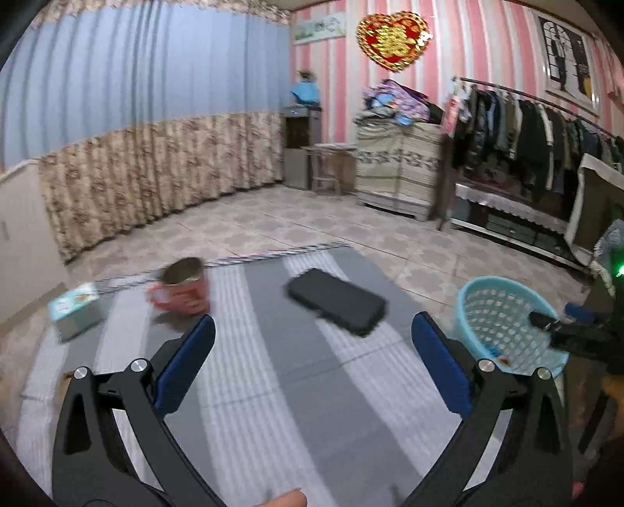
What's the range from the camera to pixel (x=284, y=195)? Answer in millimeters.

Roughly 2639 millimeters.

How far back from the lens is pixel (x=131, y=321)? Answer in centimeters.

Estimated at 30.1 centimeters.

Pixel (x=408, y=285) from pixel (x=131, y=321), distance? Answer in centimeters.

About 120.8 centimeters.

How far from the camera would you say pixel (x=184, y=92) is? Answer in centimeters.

I'd estimate 174.5 centimeters.

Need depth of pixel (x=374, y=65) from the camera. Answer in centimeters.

It's 200.2 centimeters away.

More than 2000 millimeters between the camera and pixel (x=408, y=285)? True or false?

false

